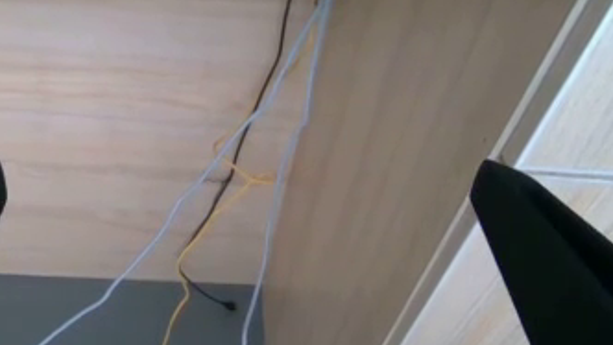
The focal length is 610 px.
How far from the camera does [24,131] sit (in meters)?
0.924

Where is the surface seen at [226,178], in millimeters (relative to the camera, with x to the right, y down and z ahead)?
(-133, 11, 1028)

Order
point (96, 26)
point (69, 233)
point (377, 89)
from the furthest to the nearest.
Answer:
point (69, 233) > point (96, 26) > point (377, 89)

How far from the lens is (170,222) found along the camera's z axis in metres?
1.094

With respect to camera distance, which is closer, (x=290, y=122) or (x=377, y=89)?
(x=377, y=89)

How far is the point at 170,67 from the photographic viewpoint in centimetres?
88.0

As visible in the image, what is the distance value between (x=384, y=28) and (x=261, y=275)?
0.676 metres

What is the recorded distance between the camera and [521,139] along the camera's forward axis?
1.312ft

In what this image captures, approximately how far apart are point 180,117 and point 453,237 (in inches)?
22.43

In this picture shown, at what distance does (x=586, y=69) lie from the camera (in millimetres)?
349

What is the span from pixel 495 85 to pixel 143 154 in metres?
0.667

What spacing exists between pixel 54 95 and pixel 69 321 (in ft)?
1.517

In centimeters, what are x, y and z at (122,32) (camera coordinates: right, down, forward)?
(-25.1, -19.3, 83.3)

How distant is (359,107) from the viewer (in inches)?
27.69

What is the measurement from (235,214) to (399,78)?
0.563 m

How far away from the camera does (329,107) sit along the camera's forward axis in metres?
0.809

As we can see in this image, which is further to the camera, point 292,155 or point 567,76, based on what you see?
point 292,155

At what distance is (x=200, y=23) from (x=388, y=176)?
380mm

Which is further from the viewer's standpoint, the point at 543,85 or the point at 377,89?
the point at 377,89

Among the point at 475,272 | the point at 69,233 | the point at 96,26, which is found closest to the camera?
the point at 475,272

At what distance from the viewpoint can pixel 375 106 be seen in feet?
2.136

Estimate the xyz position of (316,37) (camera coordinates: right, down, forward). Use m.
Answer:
(0.012, -0.175, 0.834)

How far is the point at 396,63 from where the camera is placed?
60.8 cm
